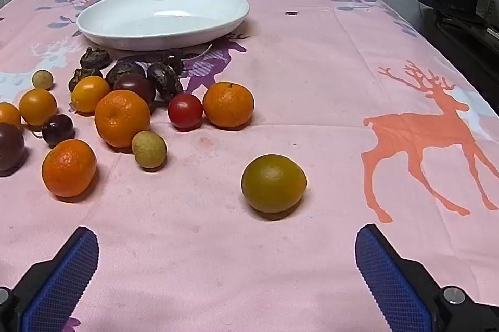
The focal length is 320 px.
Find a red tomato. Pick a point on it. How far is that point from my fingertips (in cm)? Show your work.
Where the fingertips would meet: pixel (231, 227), depth ≈ 12.9 cm
Red tomato: pixel (184, 107), depth ≈ 26.4 cm
Forward = object depth - fingertip depth = 26.4 - 12.9 = 13.5 cm
Right of the fingertips ≈ -3.8 cm
Down from the fingertips ≈ -6.3 cm
Straight-line distance = sqrt(forward^2 + right^2 + down^2) = sqrt(13.5^2 + (-3.8)^2 + (-6.3)^2) = 15.4 cm
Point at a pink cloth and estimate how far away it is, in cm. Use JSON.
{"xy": [216, 322], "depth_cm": 14.0}
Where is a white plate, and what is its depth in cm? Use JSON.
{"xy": [143, 20], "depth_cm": 47.5}
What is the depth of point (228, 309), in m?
0.146
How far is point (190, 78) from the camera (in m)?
0.342
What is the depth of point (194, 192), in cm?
21.8
